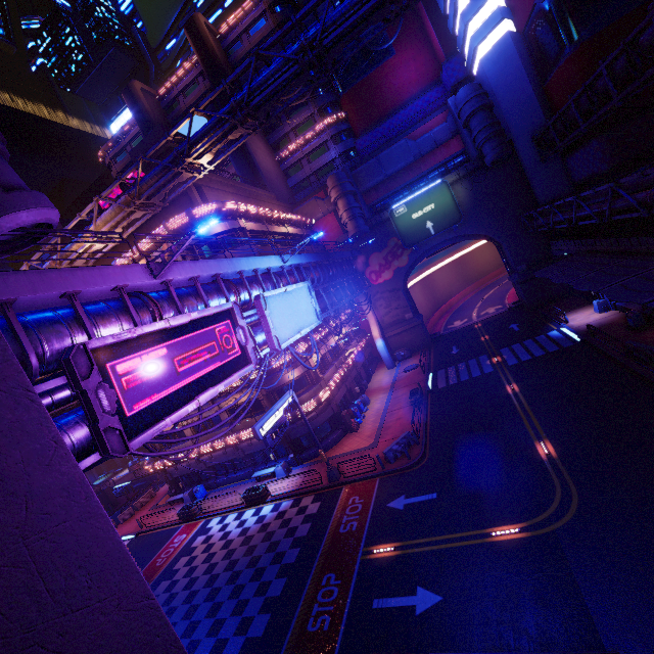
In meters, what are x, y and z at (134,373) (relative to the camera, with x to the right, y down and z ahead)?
(-5.49, 1.32, 9.31)

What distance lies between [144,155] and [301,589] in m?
27.1

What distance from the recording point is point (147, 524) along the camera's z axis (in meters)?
31.8

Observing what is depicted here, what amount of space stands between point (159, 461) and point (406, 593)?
28412 millimetres

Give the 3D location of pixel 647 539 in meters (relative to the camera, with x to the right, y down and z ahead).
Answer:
(10.82, 7.16, 11.05)

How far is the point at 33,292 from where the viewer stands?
8.02 m

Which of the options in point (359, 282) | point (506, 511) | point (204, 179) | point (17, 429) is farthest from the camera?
point (359, 282)

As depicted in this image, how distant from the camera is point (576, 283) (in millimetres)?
21031

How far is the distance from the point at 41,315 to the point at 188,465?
28.8 meters

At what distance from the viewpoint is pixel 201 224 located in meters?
10.4

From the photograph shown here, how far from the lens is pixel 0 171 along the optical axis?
8195mm

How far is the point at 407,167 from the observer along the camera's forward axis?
4209 centimetres

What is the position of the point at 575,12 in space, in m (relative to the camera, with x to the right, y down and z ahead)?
(19.64, -24.80, 25.81)

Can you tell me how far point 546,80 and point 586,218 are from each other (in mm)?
16981

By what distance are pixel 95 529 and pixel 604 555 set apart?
50.2ft

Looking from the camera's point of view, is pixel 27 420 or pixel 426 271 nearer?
pixel 27 420

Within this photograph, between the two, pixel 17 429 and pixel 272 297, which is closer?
pixel 17 429

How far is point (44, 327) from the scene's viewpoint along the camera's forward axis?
8.22 metres

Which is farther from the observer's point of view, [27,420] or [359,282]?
[359,282]

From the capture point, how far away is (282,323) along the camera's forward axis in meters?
18.0

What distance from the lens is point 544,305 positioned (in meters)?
38.2

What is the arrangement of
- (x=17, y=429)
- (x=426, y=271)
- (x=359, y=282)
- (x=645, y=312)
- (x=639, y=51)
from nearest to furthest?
(x=17, y=429)
(x=639, y=51)
(x=645, y=312)
(x=359, y=282)
(x=426, y=271)

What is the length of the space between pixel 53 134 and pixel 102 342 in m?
102
